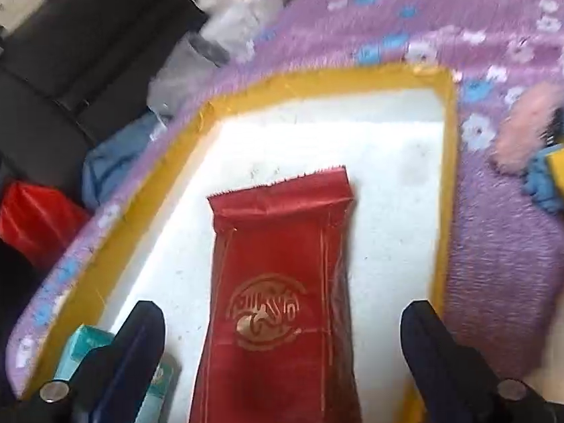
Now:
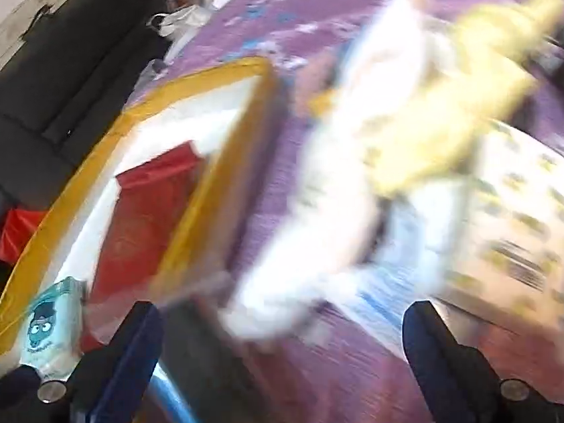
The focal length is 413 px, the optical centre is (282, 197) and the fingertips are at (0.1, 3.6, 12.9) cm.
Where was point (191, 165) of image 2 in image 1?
[340, 200]
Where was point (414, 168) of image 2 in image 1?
out of view
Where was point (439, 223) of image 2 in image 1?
out of view
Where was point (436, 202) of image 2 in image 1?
out of view
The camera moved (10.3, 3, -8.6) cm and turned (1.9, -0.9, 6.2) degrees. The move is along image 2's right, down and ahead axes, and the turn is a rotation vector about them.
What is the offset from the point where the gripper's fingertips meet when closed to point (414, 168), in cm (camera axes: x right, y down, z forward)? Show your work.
Same point in image 1: out of view, so can't triangulate
Depth ~ 17.2 cm
Right of the camera ~ 5.7 cm
Down from the camera ~ -1.2 cm
From the fingertips = (right, down, depth) - fingertips = (5.7, -1.2, 17.2) - (0.1, 3.6, 12.9) = (5.6, -4.8, 4.3) cm
Would closing now pinch that exact spot? no
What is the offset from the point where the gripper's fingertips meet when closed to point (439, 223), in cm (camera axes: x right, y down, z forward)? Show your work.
Same point in image 1: out of view, so can't triangulate
Depth ~ 16.3 cm
Right of the camera ~ 6.5 cm
Down from the camera ~ 1.1 cm
From the fingertips = (right, down, depth) - fingertips = (6.5, 1.1, 16.3) - (0.1, 3.6, 12.9) = (6.4, -2.5, 3.4) cm
Would closing now pinch that exact spot? no
